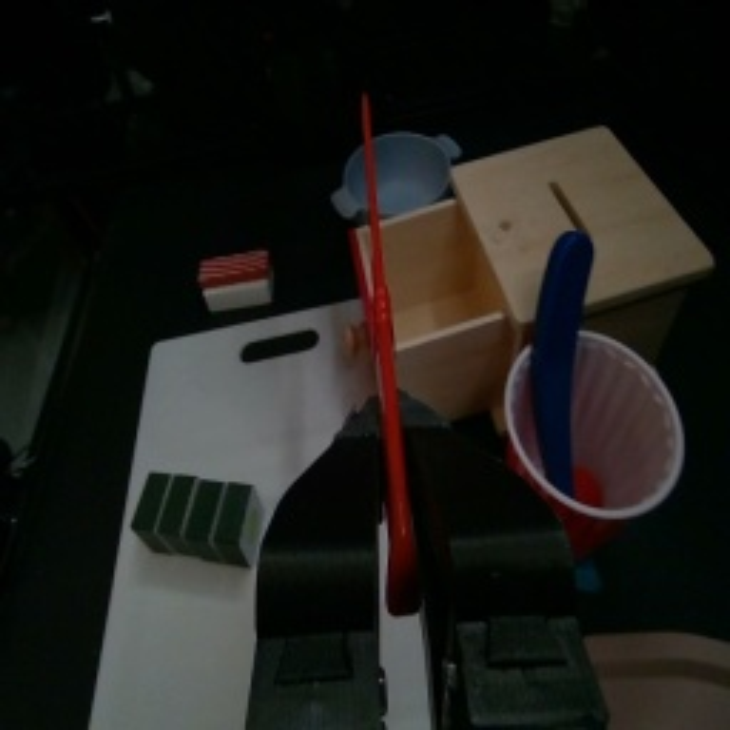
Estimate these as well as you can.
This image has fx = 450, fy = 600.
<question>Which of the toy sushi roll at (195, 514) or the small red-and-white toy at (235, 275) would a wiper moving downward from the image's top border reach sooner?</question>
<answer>the small red-and-white toy</answer>
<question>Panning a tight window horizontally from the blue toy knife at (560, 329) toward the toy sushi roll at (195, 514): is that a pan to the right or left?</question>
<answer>left</answer>
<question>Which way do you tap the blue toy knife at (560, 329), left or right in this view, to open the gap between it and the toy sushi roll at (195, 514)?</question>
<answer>right</answer>
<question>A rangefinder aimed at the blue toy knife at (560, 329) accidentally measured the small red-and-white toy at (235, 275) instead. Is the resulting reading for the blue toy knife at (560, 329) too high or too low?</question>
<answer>too high</answer>
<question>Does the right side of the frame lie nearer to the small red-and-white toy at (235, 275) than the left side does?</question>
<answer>no</answer>
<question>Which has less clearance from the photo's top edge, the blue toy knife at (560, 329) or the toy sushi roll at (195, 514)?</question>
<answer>the blue toy knife</answer>
